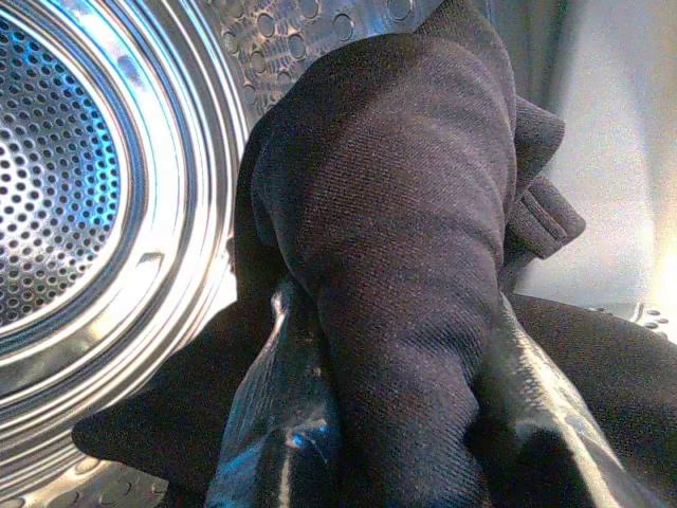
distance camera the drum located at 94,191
48.5 cm
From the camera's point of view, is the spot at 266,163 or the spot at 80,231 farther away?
the spot at 80,231
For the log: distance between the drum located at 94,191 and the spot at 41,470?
28.3 cm
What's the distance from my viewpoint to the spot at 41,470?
38.6 cm
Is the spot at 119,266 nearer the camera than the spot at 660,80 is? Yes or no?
no
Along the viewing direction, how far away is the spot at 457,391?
5.6 cm
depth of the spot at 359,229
6.3 cm
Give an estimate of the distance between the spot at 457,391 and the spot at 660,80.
20.9 cm
